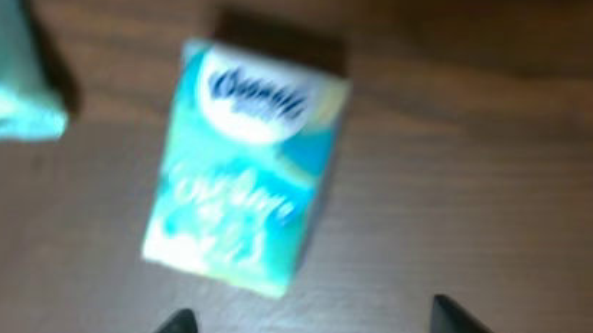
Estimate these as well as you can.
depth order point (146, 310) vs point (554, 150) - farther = Point (146, 310).
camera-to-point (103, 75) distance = 174 mm.
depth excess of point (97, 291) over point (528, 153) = 25 mm.
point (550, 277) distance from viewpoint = 173 mm.
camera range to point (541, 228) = 170 mm.
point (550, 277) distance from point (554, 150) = 48 mm.
